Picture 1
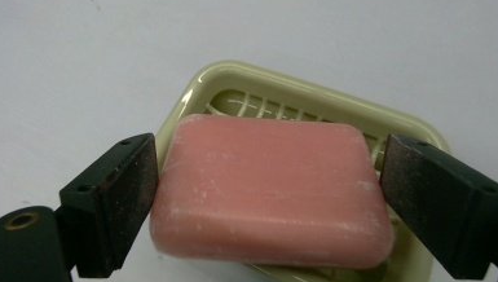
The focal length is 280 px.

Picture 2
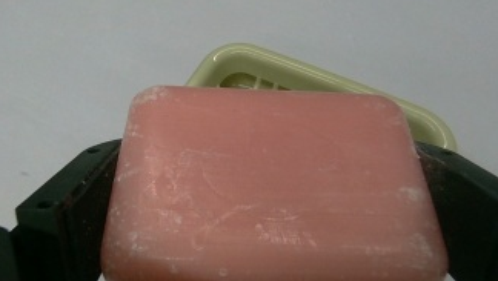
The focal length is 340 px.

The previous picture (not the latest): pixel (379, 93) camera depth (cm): 16.4
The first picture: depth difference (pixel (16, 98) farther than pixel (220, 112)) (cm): 4.2
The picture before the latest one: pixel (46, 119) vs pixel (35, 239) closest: pixel (35, 239)
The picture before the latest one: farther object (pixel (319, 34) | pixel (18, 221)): pixel (319, 34)
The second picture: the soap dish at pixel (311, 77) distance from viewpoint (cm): 16.1
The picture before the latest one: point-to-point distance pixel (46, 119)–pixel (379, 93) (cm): 21.2
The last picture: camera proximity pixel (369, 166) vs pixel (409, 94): pixel (369, 166)
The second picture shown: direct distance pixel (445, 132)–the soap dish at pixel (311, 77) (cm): 6.2
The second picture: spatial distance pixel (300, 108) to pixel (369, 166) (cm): 2.2
